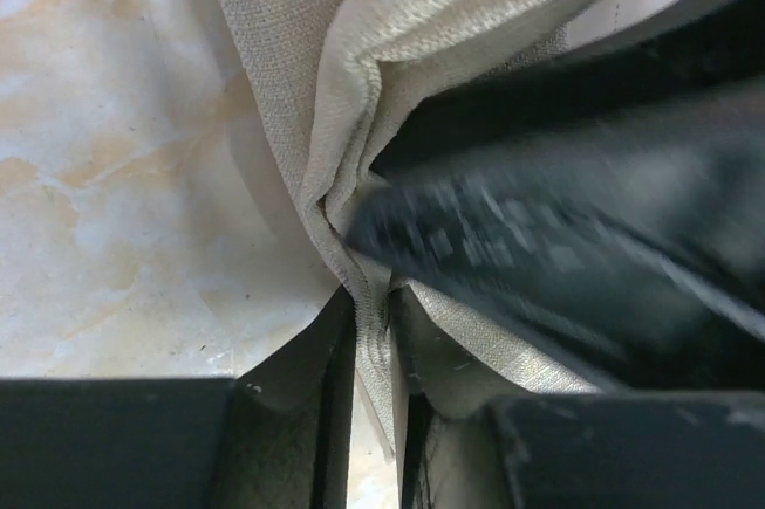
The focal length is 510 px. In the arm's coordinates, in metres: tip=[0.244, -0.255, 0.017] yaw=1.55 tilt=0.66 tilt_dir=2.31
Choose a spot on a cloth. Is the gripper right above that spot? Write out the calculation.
Cloth: pixel (369, 26)
Going straight down, the gripper lands at: (372, 293)
Offset right in the image ~ -0.012 m
Offset up in the image ~ 0.075 m
Image right, in the arm's axes = (cos(yaw), sin(yaw)) = (cos(1.55), sin(1.55)) = (0.021, 1.000)
Image up, in the arm's axes = (-sin(yaw), cos(yaw)) = (-1.000, 0.021)
Move = offset right * image right + offset up * image up = -0.012 * (0.021, 1.000) + 0.075 * (-1.000, 0.021) = (-0.075, -0.010) m
Target = tip + move = (0.244, -0.255) + (-0.075, -0.010) = (0.169, -0.265) m
Length of the move = sqrt((-0.075)**2 + (-0.010)**2) = 0.076 m
Lined up (within 0.02 m)? 0.076 >= 0.02, so no
